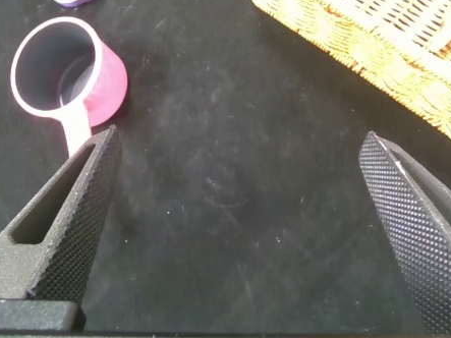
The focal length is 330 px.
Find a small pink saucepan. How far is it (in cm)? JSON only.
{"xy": [67, 74], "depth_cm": 33.9}
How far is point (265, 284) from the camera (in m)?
0.250
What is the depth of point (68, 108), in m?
0.263
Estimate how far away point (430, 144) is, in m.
0.238
